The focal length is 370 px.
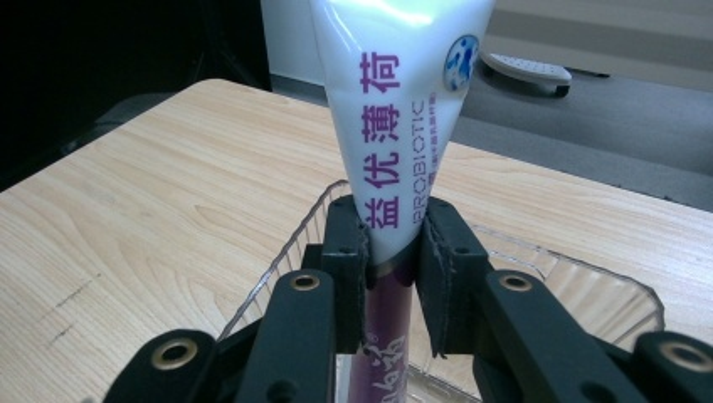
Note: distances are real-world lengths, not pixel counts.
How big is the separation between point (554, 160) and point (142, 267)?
134.4 cm

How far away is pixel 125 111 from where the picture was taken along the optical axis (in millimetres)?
1312

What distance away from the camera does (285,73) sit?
1517mm

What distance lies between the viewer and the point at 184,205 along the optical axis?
298 millimetres

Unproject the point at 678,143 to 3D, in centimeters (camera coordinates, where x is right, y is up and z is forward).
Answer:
(119.8, 21.4, 134.7)

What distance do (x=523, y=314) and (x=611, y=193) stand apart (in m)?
0.309

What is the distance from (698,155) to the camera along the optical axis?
4.257 feet

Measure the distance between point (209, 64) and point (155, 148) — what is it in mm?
1036

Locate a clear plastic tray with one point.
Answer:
(579,291)

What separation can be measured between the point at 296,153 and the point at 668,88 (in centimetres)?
203.2

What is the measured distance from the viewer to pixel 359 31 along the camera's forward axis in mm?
70

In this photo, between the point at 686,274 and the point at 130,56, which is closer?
the point at 686,274

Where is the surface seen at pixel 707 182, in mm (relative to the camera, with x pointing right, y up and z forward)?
(1152, 62, 1191)

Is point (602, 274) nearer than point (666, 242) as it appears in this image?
Yes

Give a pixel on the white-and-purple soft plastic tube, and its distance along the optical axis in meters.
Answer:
(396, 126), 0.076 meters

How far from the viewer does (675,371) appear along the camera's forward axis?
0.051 meters

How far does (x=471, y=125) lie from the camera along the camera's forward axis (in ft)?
4.722

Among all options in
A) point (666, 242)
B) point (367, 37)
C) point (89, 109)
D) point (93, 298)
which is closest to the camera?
point (367, 37)

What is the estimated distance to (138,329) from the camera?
22.2 centimetres
